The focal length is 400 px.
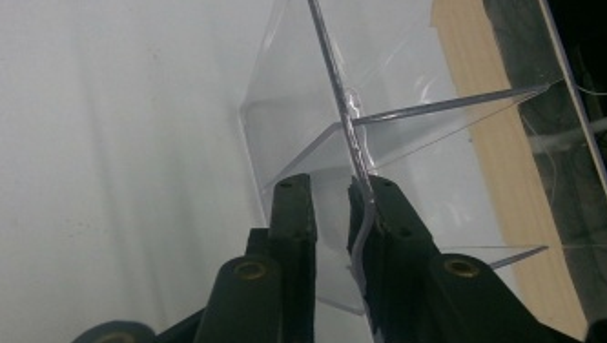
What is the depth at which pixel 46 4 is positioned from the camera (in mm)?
153

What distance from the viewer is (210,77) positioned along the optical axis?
0.18m

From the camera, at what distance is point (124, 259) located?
0.14 metres

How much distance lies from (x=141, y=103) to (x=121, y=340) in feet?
0.41

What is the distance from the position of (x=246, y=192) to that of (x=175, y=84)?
0.06m

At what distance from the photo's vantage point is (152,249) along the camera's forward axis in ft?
0.48

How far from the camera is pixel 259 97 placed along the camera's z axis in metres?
0.17

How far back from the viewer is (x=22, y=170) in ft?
0.44

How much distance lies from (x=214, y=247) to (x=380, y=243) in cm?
9.7

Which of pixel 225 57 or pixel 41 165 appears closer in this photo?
pixel 41 165

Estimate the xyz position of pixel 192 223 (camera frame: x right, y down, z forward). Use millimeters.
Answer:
(-44, 21, 157)

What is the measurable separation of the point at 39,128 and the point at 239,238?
8.4cm

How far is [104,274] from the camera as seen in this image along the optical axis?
13.8 centimetres

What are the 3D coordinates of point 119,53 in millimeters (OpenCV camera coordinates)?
(-75, -48, 161)

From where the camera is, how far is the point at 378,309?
0.258 ft

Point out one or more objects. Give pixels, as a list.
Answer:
- box (387, 123)

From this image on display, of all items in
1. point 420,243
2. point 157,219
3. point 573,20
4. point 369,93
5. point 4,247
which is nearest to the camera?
point 420,243

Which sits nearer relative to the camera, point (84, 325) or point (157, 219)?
point (84, 325)
